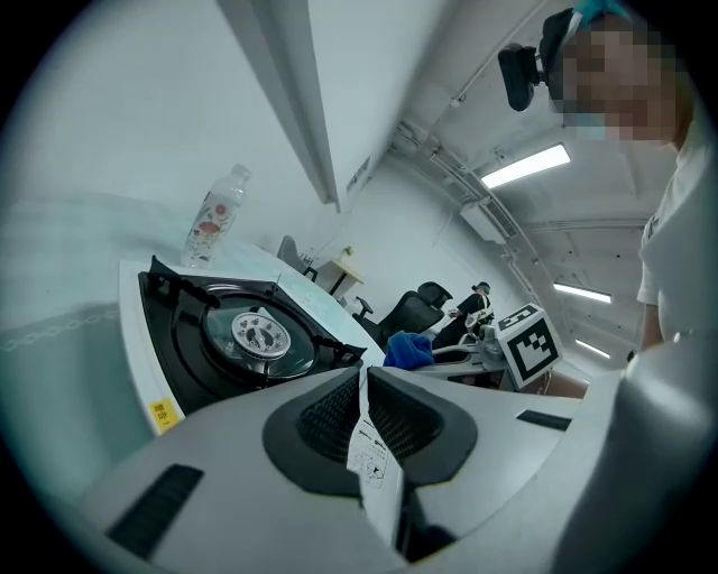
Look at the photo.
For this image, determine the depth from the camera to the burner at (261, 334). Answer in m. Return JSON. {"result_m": 0.172}
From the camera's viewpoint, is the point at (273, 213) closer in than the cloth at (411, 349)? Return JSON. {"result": false}
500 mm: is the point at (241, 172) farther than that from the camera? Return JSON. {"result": false}
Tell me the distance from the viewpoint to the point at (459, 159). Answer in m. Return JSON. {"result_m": 1.923}
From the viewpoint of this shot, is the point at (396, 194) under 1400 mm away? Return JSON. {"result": false}
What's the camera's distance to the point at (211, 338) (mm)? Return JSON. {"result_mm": 110}
